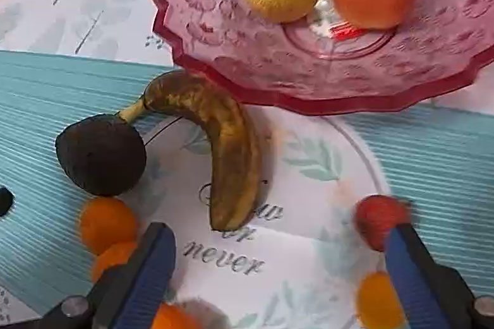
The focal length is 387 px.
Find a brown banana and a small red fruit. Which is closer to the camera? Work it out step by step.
Brown banana: at (231, 156), depth ~ 23.4 cm
Small red fruit: at (379, 213), depth ~ 20.2 cm
Comparison: 20.2 < 23.4
Answer: small red fruit
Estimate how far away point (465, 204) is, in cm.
22.2
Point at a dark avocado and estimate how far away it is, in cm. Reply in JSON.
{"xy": [100, 154], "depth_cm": 22.9}
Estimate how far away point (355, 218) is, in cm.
21.7
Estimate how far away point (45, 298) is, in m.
0.230
